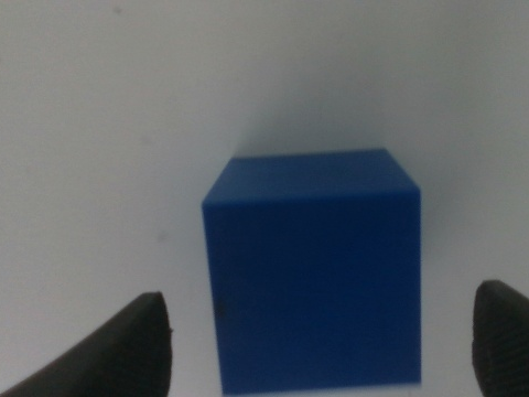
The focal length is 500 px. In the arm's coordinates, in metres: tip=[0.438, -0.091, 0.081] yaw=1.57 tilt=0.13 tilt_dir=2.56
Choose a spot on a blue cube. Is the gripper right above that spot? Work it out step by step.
Blue cube: at (315, 268)
Where the gripper would land: (322, 309)
Gap right in the picture ≈ -0.001 m
Gap up in the picture ≈ 0.011 m
Picture right, in the arm's axes = (cos(yaw), sin(yaw)) = (cos(1.57), sin(1.57)) = (0.001, 1.000)
Picture up, in the arm's axes = (-sin(yaw), cos(yaw)) = (-1.000, 0.001)
Move = gap right · picture right + gap up · picture up = -0.001 · (0.001, 1.000) + 0.011 · (-1.000, 0.001) = (-0.011, -0.001) m
Goal = tip + move = (0.438, -0.091) + (-0.011, -0.001) = (0.427, -0.092) m
Distance to move = √((-0.011)² + (-0.001)²) = 0.011 m
Lined up (within 0.02 m)? 0.011 < 0.02, so yes
